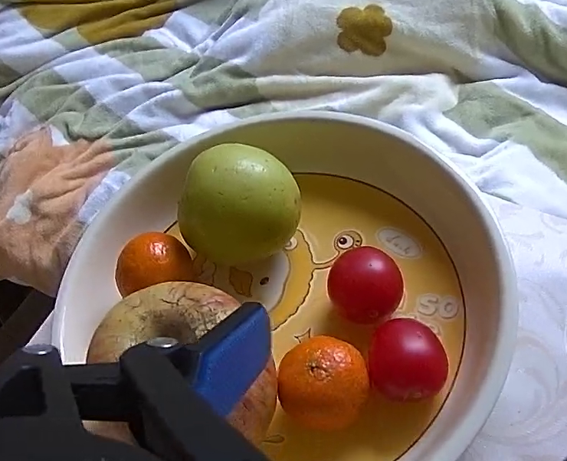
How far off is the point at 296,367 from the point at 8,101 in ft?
2.288

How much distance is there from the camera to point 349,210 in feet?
0.879

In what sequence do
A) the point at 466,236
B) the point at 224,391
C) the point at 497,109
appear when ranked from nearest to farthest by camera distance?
1. the point at 224,391
2. the point at 466,236
3. the point at 497,109

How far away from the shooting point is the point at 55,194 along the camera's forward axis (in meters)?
0.623

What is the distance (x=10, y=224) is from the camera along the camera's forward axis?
62.1 cm

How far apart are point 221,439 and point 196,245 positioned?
18.1cm

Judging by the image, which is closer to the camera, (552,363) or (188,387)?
(188,387)

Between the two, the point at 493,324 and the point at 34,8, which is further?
the point at 34,8

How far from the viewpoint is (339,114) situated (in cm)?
26.6

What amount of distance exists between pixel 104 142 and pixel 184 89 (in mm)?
114

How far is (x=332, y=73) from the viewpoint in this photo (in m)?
0.604

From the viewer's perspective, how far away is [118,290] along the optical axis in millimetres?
265

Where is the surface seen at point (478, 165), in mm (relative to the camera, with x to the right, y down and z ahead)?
(170, -56, 477)

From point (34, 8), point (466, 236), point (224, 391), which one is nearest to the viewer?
point (224, 391)

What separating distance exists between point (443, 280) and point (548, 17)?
44.1 centimetres

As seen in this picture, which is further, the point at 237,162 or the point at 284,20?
the point at 284,20

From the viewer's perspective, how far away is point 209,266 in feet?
0.883

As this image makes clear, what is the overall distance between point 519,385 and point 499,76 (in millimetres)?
429

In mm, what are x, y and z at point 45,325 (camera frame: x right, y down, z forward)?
(-125, 50, 276)

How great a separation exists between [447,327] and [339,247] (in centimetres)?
6.3

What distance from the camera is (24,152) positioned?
2.197 feet

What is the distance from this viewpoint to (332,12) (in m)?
0.605

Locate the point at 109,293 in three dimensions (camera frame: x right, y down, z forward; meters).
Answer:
(-0.084, 0.031, 0.262)
